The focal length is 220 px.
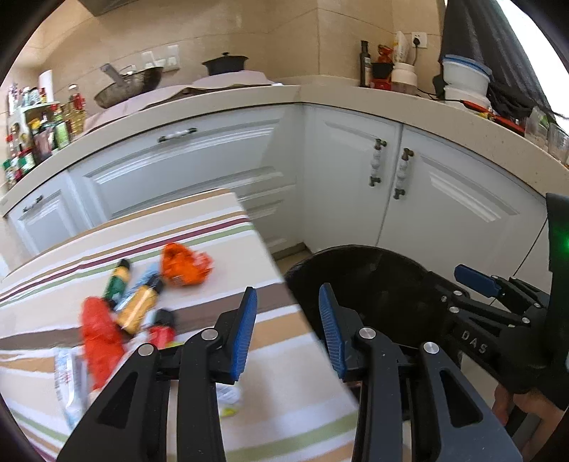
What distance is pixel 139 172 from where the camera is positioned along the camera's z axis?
1.736 feet

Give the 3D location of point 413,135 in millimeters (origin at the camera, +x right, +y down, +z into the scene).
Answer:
(256, -209, 352)

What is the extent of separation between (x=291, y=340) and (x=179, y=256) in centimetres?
13.1

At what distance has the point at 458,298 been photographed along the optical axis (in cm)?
11.2

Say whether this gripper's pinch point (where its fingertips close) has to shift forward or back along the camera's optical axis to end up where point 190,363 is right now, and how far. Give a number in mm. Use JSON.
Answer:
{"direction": "back", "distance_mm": 71}

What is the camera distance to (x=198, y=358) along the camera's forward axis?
62mm

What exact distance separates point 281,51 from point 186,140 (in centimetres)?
72.6

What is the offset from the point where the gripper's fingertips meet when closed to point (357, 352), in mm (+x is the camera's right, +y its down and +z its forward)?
(26, 8, -60)

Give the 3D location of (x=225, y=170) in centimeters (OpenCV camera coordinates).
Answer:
(-20.4, -22.5, 67.2)

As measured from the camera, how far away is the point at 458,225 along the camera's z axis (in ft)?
1.063

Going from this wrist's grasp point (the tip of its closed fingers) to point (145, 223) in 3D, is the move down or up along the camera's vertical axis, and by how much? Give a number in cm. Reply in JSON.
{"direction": "up", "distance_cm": 6.0}

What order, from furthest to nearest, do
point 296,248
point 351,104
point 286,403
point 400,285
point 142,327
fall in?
point 296,248
point 351,104
point 400,285
point 142,327
point 286,403

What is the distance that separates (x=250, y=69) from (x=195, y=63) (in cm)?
30.8

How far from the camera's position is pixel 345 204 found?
2.127ft

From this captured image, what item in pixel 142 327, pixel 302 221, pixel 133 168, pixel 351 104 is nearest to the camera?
pixel 142 327

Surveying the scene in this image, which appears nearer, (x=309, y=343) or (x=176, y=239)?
(x=309, y=343)

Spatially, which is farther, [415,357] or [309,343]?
[309,343]

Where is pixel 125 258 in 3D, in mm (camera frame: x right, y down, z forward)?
(-206, 25, 221)

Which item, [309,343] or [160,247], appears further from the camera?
[160,247]

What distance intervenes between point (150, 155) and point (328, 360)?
0.669 m

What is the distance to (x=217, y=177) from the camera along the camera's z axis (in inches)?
26.56

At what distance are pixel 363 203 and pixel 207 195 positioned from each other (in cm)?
40.8

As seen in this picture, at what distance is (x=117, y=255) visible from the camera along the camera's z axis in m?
0.248

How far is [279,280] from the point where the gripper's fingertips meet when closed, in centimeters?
8.4

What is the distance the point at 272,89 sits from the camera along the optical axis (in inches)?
21.97

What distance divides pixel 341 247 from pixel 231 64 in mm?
835

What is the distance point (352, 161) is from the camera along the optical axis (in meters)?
0.554
